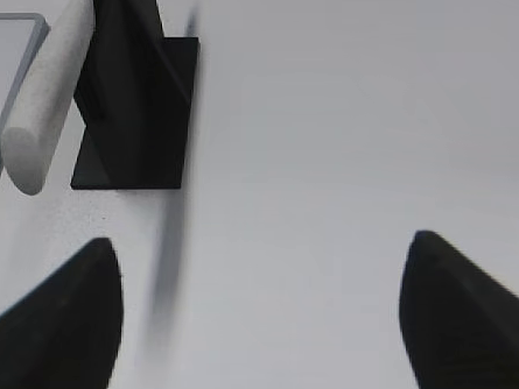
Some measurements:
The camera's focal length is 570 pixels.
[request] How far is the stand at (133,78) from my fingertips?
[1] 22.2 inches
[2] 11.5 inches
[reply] 2
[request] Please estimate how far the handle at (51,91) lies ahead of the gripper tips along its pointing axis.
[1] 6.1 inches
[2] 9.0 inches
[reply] 1
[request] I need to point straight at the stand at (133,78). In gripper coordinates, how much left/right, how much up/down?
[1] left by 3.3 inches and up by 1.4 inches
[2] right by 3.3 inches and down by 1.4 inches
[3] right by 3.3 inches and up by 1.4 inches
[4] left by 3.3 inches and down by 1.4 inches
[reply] 4
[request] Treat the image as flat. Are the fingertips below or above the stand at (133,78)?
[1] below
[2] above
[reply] 1
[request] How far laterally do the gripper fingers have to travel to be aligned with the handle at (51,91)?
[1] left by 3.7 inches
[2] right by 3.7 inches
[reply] 1
